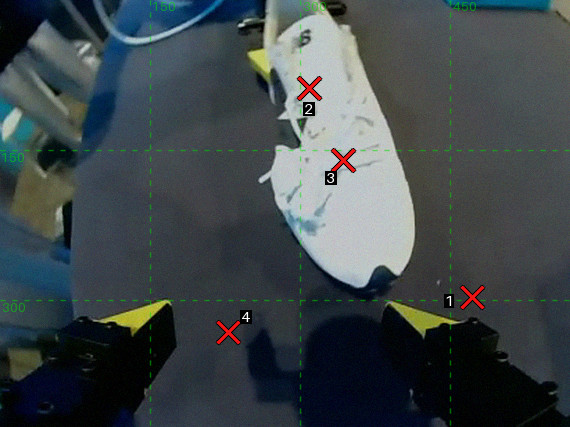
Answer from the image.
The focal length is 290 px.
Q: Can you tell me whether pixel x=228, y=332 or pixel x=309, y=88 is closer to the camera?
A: The nearer to the camera, of pixel x=228, y=332 and pixel x=309, y=88, is pixel x=309, y=88.
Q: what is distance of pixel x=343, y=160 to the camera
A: In this image, the depth of pixel x=343, y=160 is roughly 19.2 centimetres.
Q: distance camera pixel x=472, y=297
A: Relative to the camera, pixel x=472, y=297 sits at a depth of 21.3 centimetres.
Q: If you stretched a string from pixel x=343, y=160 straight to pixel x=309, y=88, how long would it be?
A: Between pixel x=343, y=160 and pixel x=309, y=88, the distance is 6.0 centimetres.
